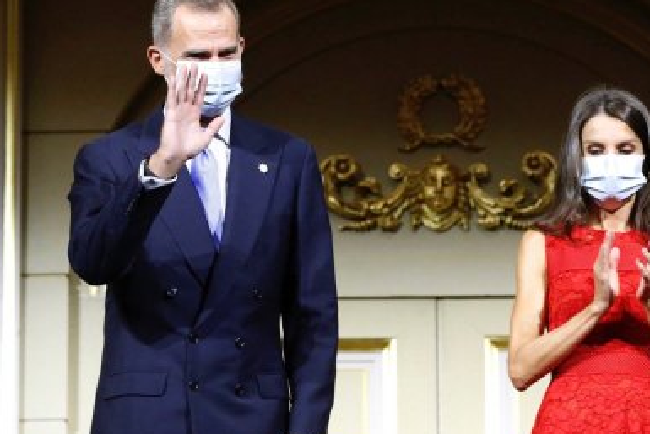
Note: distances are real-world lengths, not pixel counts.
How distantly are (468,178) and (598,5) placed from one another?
0.60m

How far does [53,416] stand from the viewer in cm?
1174

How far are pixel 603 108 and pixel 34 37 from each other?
11.4 ft

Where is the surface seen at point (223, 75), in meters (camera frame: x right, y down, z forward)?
(-0.17, -0.24, 7.53)

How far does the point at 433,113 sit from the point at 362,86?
0.22 m

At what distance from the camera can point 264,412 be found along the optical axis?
7.49m

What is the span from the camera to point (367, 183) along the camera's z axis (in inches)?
475

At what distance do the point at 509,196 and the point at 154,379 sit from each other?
186 inches

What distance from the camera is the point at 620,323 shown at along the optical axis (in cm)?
864

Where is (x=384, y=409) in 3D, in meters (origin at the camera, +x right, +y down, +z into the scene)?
(0.16, 0.53, 11.99)

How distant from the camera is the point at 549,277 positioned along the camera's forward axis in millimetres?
8763

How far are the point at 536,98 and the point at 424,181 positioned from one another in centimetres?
39

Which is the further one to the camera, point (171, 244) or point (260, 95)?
point (260, 95)

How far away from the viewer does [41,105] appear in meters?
12.0

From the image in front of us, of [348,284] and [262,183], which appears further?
[348,284]

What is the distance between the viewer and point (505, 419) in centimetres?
1195

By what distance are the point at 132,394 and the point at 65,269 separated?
446cm

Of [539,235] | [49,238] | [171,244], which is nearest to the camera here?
[171,244]

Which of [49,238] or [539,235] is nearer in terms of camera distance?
[539,235]

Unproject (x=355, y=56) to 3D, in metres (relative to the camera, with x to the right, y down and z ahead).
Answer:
(0.08, -0.45, 12.22)

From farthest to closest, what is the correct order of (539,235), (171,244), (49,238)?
(49,238), (539,235), (171,244)

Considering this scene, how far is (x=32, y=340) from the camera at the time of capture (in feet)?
38.7

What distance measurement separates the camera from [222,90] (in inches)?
296
